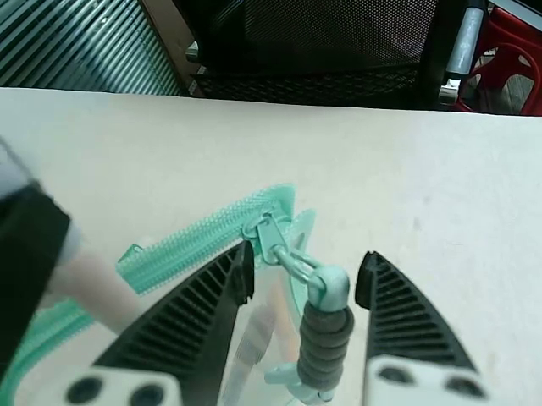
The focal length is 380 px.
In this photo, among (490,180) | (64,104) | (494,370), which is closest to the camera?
(494,370)

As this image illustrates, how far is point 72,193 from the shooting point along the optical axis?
36.9cm

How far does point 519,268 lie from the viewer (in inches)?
11.63

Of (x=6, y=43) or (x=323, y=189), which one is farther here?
(x=6, y=43)

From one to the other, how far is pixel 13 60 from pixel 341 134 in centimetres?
77.4

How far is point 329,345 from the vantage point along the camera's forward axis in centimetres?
13.4

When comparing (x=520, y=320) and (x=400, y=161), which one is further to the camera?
(x=400, y=161)

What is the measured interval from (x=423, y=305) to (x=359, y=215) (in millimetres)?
231

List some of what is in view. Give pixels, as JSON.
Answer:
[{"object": "zipper slider", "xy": [271, 233]}, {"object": "teal zipper band", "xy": [199, 237]}]

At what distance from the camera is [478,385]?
2.94 inches

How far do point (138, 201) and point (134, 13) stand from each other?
3.144 feet

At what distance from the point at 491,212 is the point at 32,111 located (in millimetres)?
476

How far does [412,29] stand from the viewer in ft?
1.964

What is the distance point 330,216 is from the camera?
1.087 ft

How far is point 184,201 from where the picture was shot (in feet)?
1.154

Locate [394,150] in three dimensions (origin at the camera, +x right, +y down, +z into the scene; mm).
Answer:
(106, -50, 356)

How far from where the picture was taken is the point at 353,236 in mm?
320

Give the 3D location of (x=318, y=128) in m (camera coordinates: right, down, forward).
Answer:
(0.037, -0.074, 0.376)
